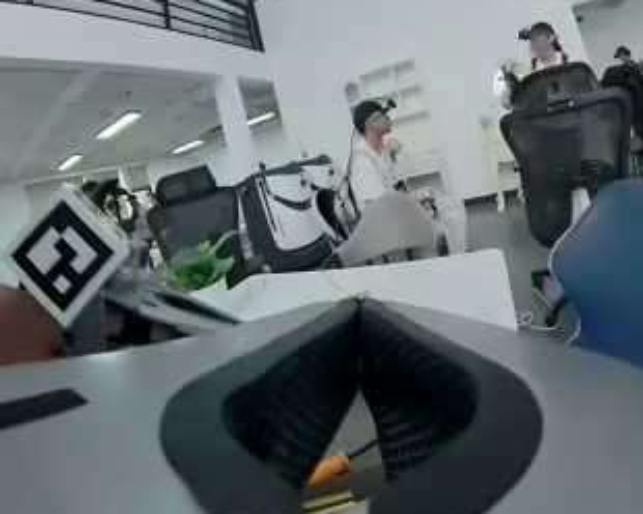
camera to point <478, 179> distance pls ~3.08 meters.
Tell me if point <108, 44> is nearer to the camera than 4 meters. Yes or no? Yes.
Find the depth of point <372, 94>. ~3.22 meters.
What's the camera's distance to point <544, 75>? ~0.82 meters.
